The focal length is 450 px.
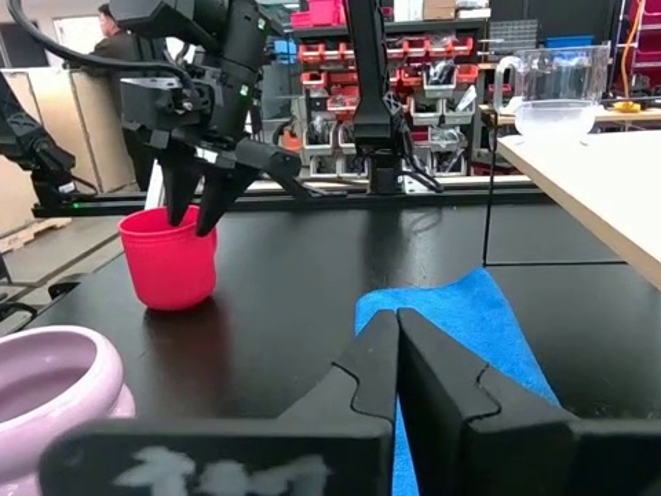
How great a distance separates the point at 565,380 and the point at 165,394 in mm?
304

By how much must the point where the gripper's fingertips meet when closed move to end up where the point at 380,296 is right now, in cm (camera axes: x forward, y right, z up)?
(34.7, 3.6, -3.1)

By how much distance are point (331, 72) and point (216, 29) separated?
213.2 cm

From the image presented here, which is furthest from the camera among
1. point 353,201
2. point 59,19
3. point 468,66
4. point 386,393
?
point 59,19

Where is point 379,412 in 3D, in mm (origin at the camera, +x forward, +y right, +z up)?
(58, 6, -22)

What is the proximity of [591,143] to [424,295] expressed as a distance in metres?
0.212

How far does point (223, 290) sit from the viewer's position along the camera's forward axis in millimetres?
503

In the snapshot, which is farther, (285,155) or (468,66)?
(468,66)

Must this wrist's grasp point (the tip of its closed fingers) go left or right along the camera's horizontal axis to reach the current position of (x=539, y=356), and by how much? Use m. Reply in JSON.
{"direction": "right", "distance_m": 0.154}

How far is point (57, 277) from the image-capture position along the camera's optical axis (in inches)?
106.46

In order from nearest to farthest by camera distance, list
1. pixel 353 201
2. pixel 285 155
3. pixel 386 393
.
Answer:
pixel 386 393
pixel 285 155
pixel 353 201

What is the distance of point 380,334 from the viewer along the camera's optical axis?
8.7 cm

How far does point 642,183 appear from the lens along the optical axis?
0.279 meters

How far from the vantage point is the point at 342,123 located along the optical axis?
7.847 feet

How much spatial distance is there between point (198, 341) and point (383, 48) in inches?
19.59

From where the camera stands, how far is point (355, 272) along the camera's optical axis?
0.523 metres

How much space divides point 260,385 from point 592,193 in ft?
0.887

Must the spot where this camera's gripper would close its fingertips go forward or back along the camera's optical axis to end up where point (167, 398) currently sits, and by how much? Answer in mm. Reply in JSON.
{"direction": "forward", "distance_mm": 235}

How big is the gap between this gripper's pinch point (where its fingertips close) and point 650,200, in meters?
0.224

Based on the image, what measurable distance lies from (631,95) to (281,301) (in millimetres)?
2436

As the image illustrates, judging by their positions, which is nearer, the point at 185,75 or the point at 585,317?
the point at 185,75

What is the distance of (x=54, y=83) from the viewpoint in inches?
137.92

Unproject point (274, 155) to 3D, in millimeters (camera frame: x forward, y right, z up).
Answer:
(368, -45, 76)

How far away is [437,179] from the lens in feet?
2.640

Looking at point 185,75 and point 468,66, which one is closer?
point 185,75

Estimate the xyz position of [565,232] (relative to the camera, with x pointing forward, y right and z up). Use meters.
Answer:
(0.585, 0.317, 0.021)

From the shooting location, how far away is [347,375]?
69 millimetres
